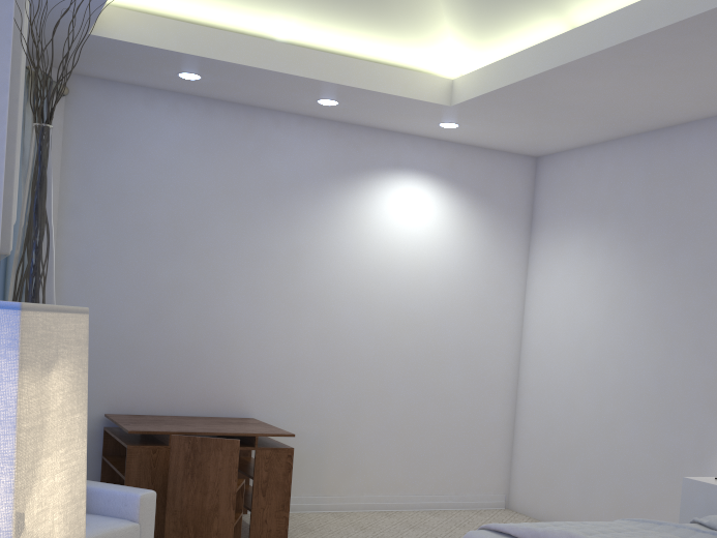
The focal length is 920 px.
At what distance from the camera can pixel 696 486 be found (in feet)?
14.1

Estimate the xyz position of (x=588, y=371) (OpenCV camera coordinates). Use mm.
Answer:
(1462, 654, 5778)

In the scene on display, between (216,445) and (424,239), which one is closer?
(216,445)

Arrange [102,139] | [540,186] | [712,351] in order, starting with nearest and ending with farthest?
[712,351] < [102,139] < [540,186]

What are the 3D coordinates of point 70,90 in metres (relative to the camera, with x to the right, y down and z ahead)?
(-1.61, -0.99, 5.27)

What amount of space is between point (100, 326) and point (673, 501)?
339 centimetres

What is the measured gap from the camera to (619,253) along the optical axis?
18.5 ft

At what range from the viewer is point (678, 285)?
5155 mm

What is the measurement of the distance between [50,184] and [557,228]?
16.9ft

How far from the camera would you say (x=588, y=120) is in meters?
5.39

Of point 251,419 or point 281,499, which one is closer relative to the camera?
point 281,499

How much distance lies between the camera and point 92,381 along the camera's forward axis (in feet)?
17.3

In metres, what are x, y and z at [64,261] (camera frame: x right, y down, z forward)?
(-1.66, -0.04, 5.22)

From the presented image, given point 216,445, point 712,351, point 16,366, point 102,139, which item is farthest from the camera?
point 102,139

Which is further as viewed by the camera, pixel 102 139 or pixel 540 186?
pixel 540 186

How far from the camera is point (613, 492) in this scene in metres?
5.43

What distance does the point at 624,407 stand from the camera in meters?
5.43

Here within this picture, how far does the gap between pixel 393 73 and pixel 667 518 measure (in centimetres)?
291

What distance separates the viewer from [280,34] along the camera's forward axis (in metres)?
5.03

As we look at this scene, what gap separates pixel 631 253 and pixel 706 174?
0.68 meters

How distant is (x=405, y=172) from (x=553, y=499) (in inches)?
93.6

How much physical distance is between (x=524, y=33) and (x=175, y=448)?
2.73 m

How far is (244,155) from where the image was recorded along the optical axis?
568cm
